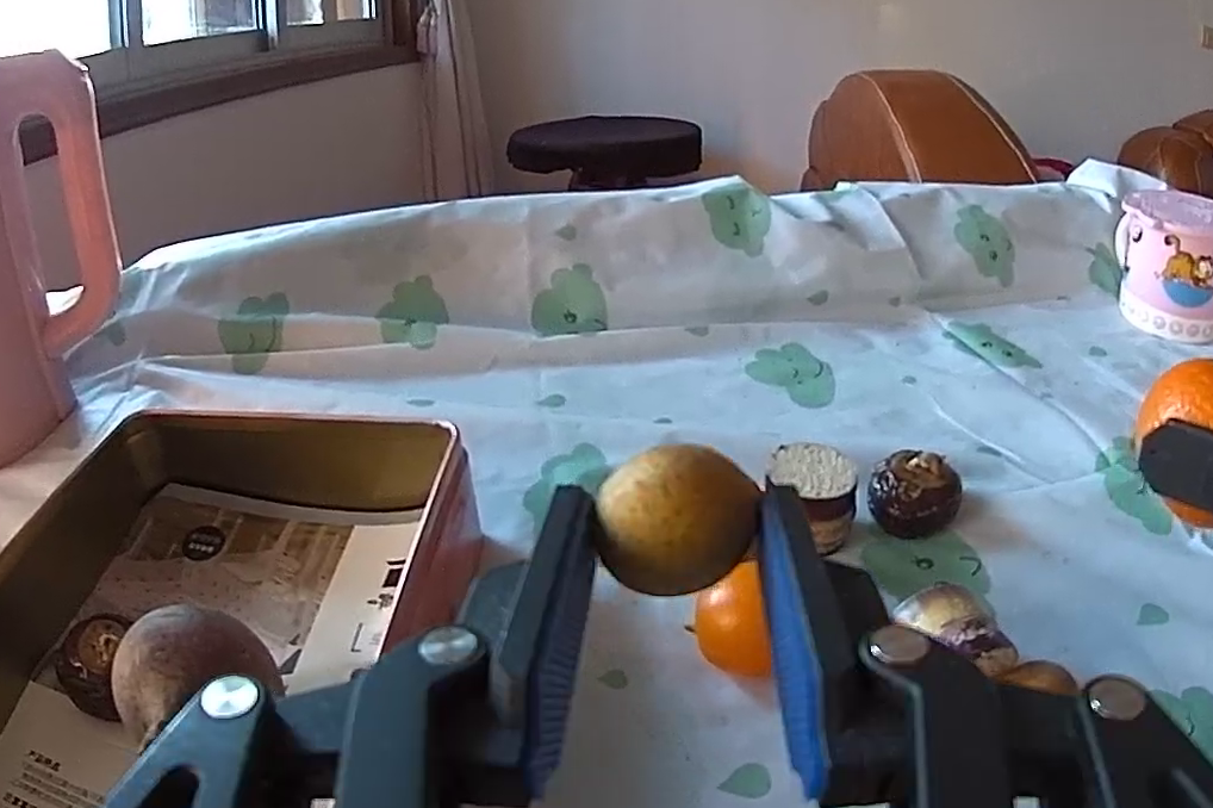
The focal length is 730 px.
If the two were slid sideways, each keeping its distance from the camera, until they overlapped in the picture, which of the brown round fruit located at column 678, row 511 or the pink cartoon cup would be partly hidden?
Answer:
the pink cartoon cup
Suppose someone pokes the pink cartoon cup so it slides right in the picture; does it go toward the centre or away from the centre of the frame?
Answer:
away from the centre
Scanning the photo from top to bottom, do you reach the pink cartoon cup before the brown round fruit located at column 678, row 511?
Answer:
yes
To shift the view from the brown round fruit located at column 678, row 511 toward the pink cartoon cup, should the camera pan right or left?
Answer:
right
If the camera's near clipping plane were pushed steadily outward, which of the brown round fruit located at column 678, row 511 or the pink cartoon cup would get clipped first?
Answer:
the brown round fruit
